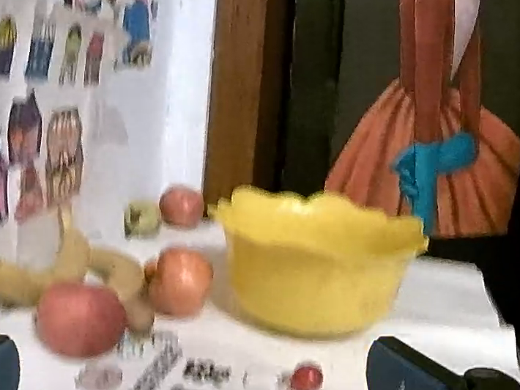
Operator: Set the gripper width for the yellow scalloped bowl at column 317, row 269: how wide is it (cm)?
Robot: 16.2 cm
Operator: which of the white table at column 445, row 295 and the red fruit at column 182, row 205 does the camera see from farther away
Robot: the red fruit
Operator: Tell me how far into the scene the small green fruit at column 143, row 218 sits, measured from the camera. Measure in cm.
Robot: 73.5 cm
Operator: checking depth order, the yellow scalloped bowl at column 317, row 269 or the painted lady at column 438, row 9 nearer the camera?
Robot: the yellow scalloped bowl
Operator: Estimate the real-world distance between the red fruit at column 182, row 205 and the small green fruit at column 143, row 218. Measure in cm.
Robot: 7.7 cm
